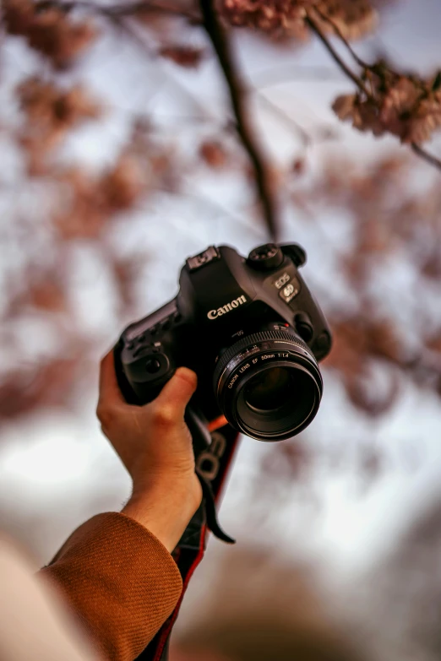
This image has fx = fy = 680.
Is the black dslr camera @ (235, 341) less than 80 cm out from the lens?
Yes
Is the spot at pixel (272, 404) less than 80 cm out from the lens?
Yes
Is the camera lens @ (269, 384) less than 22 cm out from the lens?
No
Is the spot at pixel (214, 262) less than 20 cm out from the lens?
No
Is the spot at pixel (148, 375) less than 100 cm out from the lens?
Yes
